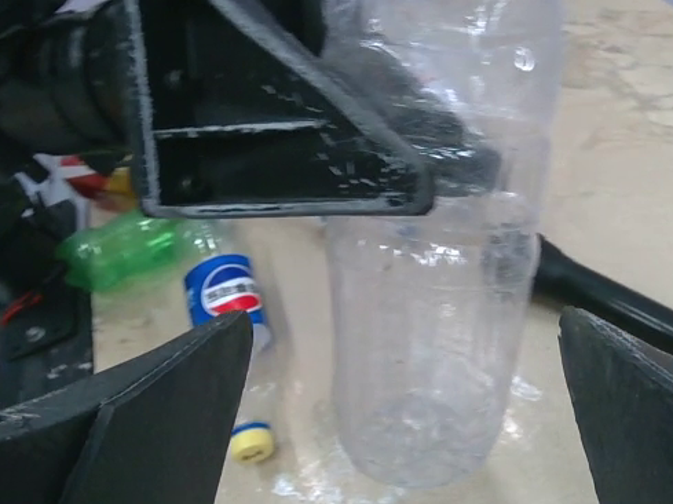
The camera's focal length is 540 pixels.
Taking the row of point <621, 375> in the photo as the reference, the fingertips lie above it.
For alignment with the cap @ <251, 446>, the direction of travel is left.
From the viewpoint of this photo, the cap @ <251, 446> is 37cm away.
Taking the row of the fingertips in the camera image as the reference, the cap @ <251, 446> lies below it.
